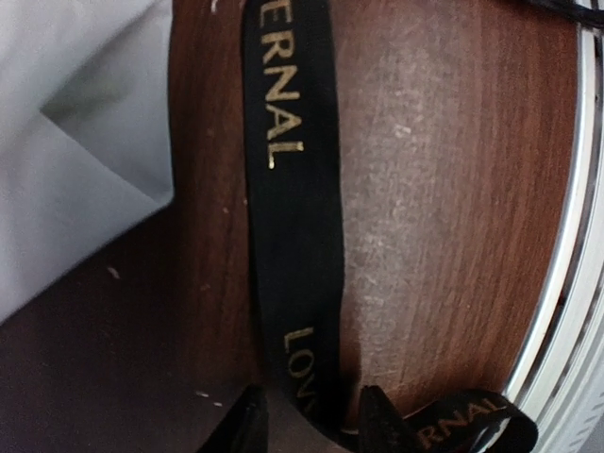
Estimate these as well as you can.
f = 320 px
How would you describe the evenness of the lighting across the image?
The lighting is uneven, with a brighter area towards the right and a dark lower left corner.

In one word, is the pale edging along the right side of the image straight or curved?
Curved

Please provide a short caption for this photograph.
A black ribbon with gold lettering lies on a brown wood-grain surface.

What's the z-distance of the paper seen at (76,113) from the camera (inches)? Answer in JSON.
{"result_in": 2.8}

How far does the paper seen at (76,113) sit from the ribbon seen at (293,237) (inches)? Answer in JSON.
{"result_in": 3.0}

